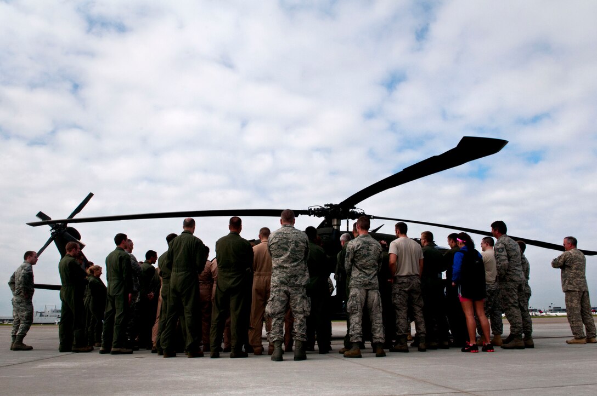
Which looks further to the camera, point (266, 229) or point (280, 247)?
point (266, 229)

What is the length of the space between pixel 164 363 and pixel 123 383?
1.54m

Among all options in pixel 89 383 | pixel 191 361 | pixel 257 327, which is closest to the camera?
pixel 89 383

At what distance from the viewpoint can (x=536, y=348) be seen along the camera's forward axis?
6.93 meters

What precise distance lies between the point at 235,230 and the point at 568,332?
9.26 m

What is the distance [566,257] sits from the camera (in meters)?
8.02

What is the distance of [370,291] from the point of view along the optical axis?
19.9ft

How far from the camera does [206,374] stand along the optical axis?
169 inches

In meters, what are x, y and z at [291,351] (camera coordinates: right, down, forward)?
(-0.10, 2.16, 6.70)

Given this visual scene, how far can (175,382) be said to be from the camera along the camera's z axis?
3824 millimetres

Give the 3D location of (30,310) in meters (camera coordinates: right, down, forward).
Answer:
(-4.27, 1.79, 7.60)

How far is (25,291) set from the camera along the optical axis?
300 inches

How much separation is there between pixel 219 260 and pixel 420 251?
2.76 meters

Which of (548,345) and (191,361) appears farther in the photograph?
(548,345)

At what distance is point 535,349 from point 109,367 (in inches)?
221

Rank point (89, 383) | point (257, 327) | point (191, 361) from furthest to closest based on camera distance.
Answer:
point (257, 327)
point (191, 361)
point (89, 383)

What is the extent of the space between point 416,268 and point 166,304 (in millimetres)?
3447

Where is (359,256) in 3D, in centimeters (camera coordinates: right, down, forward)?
(77, 75, 609)

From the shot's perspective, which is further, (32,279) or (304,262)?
(32,279)

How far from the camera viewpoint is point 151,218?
348 inches

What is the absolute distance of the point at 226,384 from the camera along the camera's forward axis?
11.9 ft

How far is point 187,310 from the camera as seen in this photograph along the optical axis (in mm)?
6258

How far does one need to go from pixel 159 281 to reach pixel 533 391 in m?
6.05
